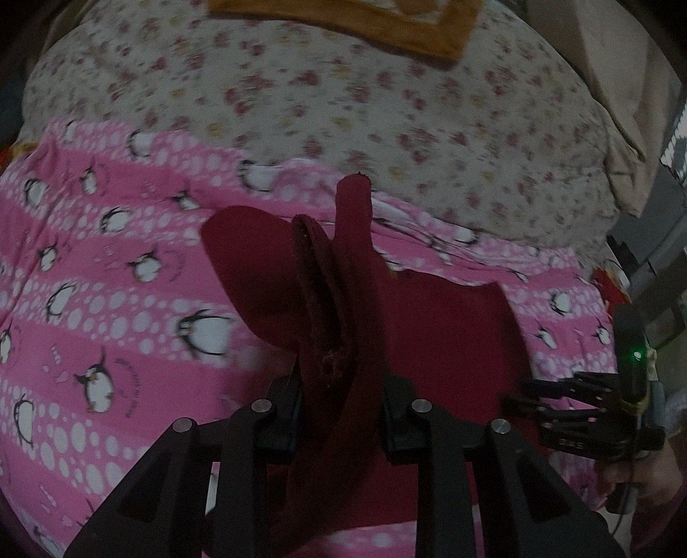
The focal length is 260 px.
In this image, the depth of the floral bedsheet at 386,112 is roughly 32.3 cm.
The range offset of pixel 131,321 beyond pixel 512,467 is 13.7 cm.
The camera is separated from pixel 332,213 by 33.3 cm.
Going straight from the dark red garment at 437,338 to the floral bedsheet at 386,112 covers 32.0 cm.
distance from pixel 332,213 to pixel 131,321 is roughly 26.6 cm
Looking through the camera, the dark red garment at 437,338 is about 24.0 cm away.
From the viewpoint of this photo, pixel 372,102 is 31.4 cm away.
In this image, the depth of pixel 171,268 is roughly 23.7 cm.
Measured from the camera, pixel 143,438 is 12.9 cm away.
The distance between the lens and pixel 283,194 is 30.6 cm.
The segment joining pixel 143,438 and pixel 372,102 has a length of 46.5 cm.
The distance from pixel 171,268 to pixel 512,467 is 30.3 cm.
